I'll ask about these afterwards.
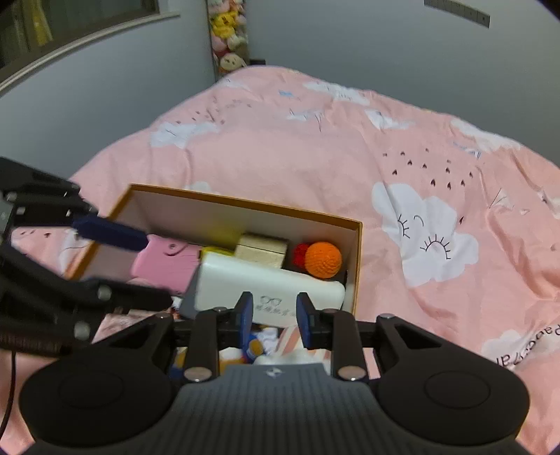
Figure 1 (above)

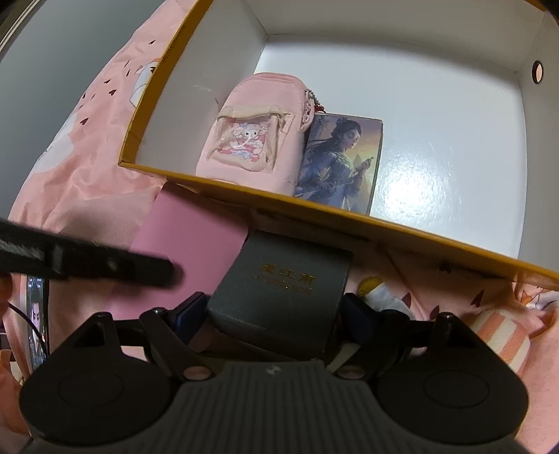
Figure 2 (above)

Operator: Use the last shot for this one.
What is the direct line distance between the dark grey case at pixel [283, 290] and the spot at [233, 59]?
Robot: 21.0 cm
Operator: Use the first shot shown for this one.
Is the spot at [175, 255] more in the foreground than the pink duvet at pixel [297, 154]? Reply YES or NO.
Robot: YES
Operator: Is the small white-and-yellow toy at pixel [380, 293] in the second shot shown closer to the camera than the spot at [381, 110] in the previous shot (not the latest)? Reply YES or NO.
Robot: YES
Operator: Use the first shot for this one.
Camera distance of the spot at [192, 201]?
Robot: 29.8 cm
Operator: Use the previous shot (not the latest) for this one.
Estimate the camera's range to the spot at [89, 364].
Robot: 5.0 cm
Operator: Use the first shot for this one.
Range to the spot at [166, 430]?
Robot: 3.6 cm
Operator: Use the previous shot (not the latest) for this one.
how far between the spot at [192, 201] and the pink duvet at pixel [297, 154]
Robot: 19.8 cm
